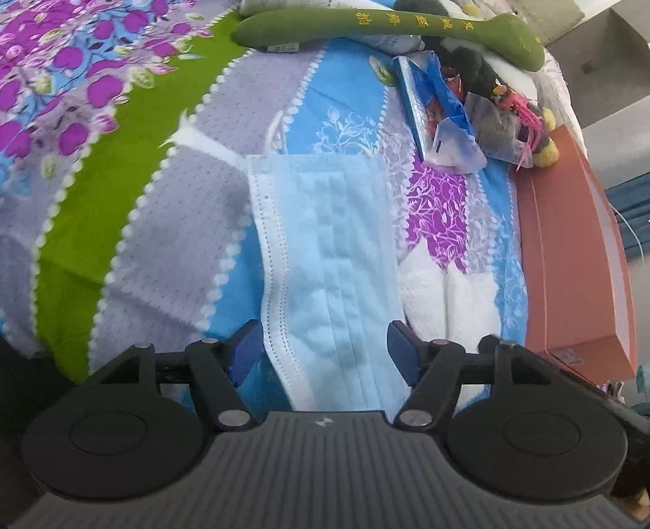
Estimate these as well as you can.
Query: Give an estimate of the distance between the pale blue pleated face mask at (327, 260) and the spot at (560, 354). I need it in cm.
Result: Around 29.9 centimetres
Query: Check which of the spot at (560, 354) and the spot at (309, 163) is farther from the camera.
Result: The spot at (560, 354)
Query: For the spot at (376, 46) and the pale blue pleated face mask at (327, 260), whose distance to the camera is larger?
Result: The spot at (376, 46)
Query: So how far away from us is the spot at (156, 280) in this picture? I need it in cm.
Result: Around 14.8 centimetres
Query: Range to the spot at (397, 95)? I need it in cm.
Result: Around 29.3 centimetres
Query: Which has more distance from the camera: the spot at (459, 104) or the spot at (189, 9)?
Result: The spot at (459, 104)
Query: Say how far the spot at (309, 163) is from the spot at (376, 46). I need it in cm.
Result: Around 23.7 centimetres
